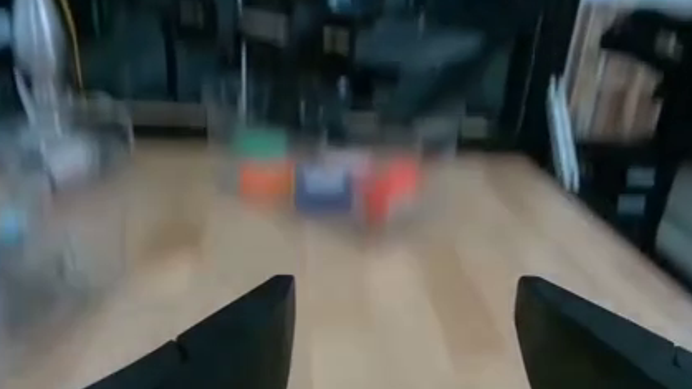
Q: Tell me the distance from the viewpoint to the surface at [50, 355].
A: Roughly 332 millimetres.
Q: So which is further, the surface at [608, 333] or the surface at [656, 148]?
A: The surface at [656, 148], by depth.
Q: Quick one: the surface at [523, 154] or the surface at [403, 209], which is farther out from the camera?
A: My answer is the surface at [523, 154].
Q: From where this photo was taken, how far away is the surface at [20, 369]?
A: 318 millimetres, roughly.
Q: Estimate depth: the surface at [545, 81].
A: Maybe 748 millimetres.
Q: How far apart are the surface at [403, 209] and the surface at [545, 81] in real space, point to point?
A: Just about 346 millimetres.
